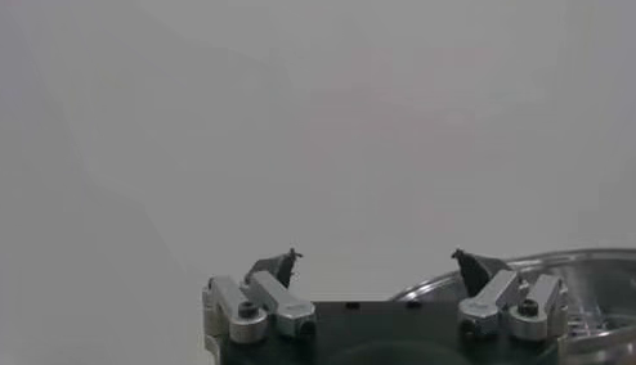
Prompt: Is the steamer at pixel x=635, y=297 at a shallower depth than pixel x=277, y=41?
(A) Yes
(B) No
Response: A

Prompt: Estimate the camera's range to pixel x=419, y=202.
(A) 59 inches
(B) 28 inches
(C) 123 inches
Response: B

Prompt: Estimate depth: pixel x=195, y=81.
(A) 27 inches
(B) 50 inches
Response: A

